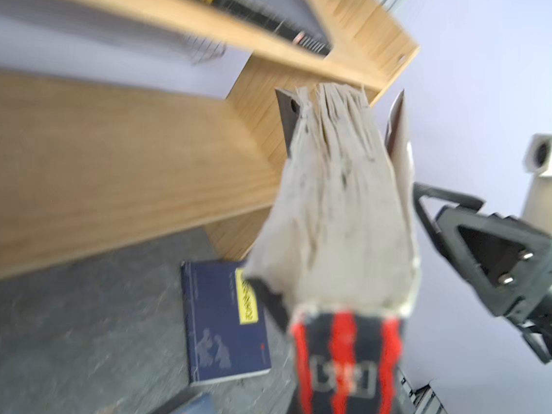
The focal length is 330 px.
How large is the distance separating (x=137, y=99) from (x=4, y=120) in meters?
0.14

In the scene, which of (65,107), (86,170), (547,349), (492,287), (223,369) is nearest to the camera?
(492,287)

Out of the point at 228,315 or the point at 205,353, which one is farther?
the point at 228,315

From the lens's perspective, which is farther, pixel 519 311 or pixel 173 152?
pixel 173 152

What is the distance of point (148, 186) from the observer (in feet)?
1.27

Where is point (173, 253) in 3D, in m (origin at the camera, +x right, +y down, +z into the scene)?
(-0.169, 0.076, 0.616)

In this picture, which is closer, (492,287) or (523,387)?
(492,287)

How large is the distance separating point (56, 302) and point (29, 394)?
4.06 inches

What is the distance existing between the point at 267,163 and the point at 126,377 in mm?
331

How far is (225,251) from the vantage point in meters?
0.65

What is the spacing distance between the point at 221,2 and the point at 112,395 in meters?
0.45

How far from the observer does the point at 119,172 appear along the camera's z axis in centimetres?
37.7

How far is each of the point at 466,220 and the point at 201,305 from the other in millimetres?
455

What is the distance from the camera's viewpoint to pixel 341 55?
327 millimetres

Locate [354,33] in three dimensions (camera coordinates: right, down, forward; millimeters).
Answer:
(103, -208, 411)

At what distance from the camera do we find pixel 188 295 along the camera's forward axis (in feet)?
1.85

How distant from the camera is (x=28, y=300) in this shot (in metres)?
0.47

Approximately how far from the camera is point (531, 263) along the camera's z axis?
197 mm

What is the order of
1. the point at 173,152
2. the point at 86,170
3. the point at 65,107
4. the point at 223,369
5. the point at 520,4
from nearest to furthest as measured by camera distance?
the point at 86,170 → the point at 65,107 → the point at 173,152 → the point at 223,369 → the point at 520,4

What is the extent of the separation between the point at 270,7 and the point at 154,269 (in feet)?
1.52

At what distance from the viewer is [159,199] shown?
384 millimetres

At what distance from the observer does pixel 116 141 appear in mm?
401

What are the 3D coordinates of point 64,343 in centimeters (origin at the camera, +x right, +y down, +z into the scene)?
(-25.1, 15.7, 45.8)
